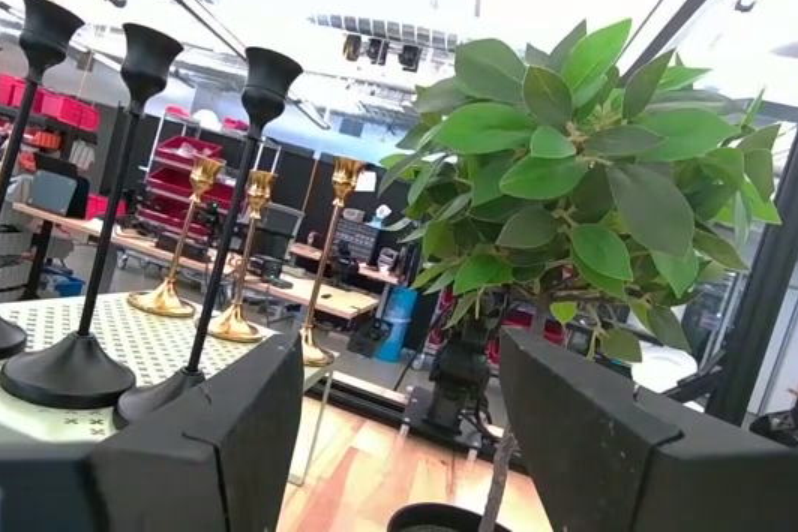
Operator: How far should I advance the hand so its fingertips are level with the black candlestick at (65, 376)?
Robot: 121 millimeters.
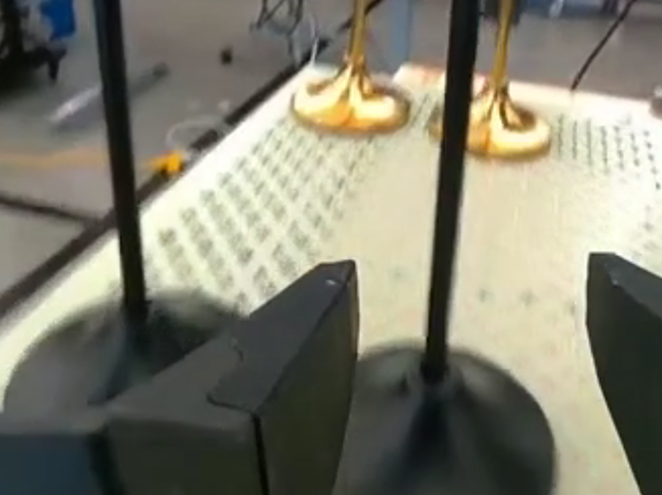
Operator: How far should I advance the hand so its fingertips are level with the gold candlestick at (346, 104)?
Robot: 243 millimeters.
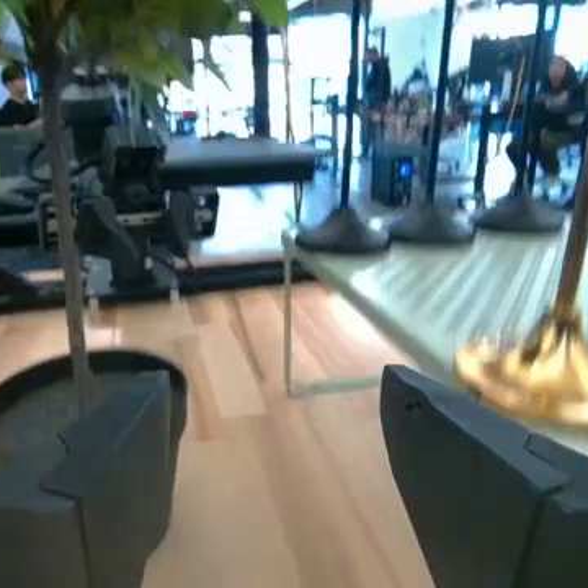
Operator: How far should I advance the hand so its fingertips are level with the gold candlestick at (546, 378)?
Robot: 63 millimeters.
